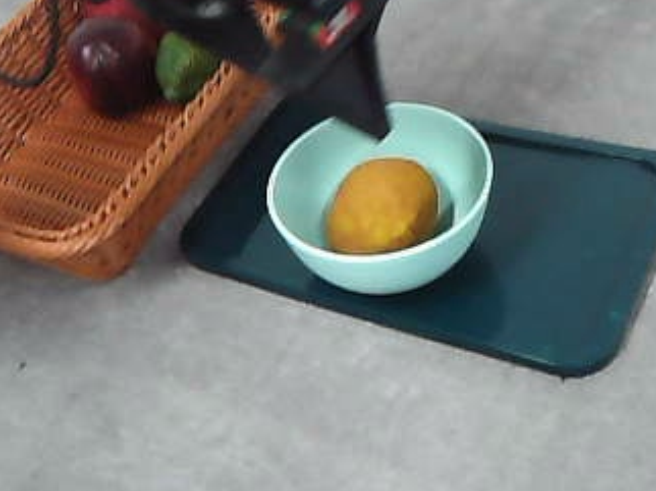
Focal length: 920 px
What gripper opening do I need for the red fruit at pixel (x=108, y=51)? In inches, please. The red fruit at pixel (x=108, y=51): about 2.2 inches.
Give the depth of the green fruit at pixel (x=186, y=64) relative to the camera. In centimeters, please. Roughly 58.6 centimeters from the viewpoint.
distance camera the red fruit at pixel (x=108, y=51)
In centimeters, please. I'd estimate 59.4 centimeters.
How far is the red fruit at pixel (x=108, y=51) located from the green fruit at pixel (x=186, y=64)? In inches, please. Close to 2.1 inches.
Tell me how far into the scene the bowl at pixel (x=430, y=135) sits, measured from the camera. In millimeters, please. Somewhere near 515 millimeters.
